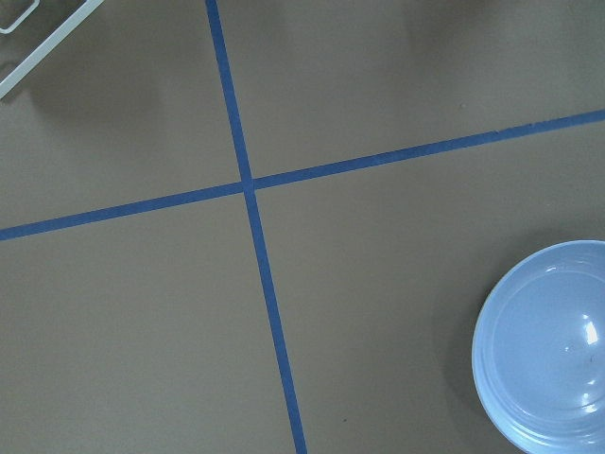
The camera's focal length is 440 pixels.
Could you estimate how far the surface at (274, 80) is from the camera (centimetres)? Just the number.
39.7
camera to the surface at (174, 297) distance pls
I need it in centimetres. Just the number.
39.9
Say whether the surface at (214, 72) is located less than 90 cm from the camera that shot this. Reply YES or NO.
YES
